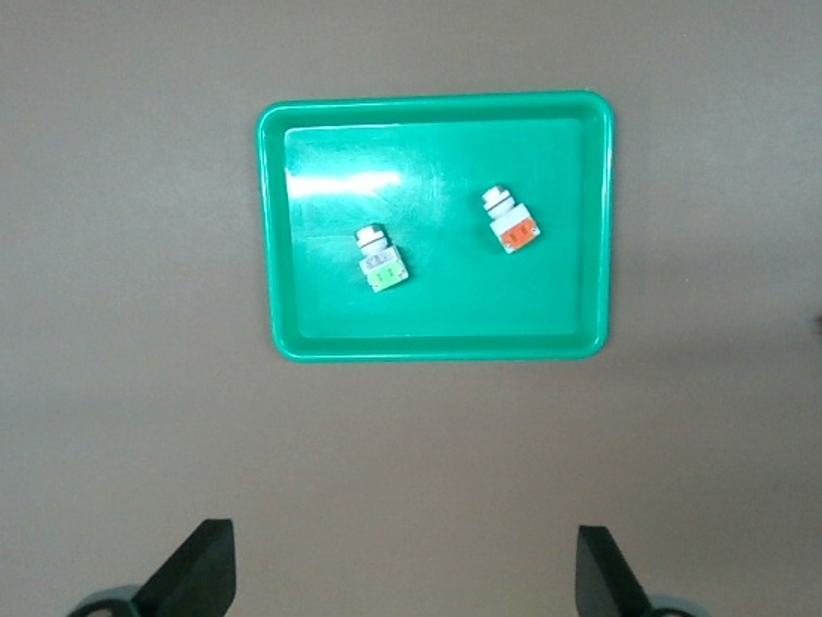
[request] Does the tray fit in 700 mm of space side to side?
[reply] yes
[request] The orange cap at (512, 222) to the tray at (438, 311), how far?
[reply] 119 mm
